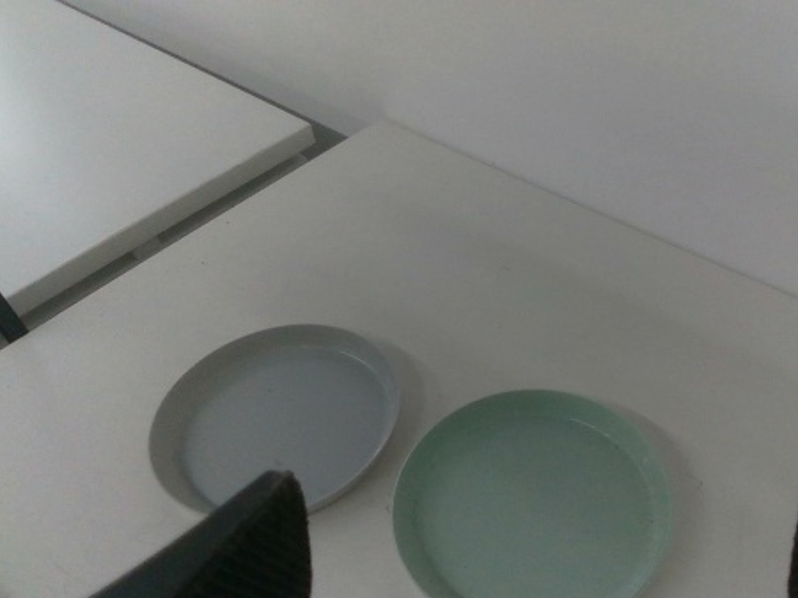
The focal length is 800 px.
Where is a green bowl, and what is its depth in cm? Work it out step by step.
Position in the image: (531, 511)
Edge pixels: (392, 514), (672, 514)
Size in pixels = 672 - 392 = 280 px
Real size: about 18.5 cm
Distance = focal length * real size / size in pixels = 800 * 18.5 / 280 = 52.9 cm
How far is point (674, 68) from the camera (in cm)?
63.2
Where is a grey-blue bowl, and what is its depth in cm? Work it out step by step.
Position in the image: (275, 412)
Edge pixels: (153, 418), (398, 418)
Size in pixels = 398 - 153 = 245 px
Real size: about 18.4 cm
Distance = focal length * real size / size in pixels = 800 * 18.4 / 245 = 60.1 cm
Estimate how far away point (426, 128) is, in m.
0.878
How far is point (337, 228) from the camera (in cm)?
78.0
